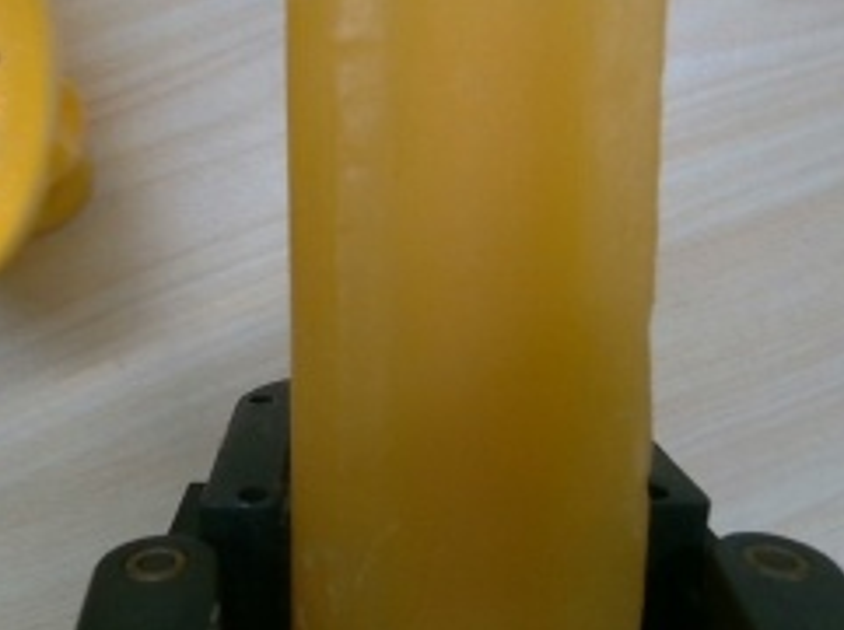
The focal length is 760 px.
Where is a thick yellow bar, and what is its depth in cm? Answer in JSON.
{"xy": [478, 68], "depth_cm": 5.9}
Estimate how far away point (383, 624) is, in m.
0.067
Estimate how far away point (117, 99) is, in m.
0.191
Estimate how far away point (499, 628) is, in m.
0.066
